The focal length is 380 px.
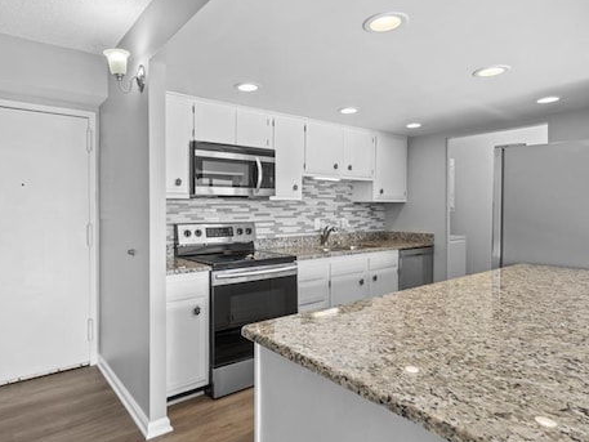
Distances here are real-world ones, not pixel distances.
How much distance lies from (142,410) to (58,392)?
813 millimetres

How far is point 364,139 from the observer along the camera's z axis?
13.6 ft

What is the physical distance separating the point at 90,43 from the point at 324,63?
59.9 inches

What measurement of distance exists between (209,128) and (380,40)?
1467 millimetres

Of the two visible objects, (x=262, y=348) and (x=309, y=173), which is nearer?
(x=262, y=348)

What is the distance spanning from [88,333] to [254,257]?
147 cm

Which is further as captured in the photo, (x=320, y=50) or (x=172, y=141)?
(x=172, y=141)

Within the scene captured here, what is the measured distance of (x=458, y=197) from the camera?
549 cm

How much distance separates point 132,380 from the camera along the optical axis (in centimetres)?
229

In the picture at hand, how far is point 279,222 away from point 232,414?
185 cm

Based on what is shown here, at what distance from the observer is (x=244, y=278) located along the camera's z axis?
2.65 meters

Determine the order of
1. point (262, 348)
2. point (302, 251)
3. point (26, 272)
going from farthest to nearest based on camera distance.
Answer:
point (302, 251) → point (26, 272) → point (262, 348)

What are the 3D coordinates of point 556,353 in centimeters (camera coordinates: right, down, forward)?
(60, 31, 95)

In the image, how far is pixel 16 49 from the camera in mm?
2221

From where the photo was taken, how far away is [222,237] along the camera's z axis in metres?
3.25

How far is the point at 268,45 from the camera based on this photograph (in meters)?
1.99

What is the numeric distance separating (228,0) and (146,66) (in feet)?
2.32

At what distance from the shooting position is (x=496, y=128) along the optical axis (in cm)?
402

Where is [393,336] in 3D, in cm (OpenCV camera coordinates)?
(26, 31, 105)

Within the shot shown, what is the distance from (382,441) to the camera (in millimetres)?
823

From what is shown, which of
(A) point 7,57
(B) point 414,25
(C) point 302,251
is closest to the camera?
(B) point 414,25

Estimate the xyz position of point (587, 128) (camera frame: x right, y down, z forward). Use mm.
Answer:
(2458, -790, 3469)
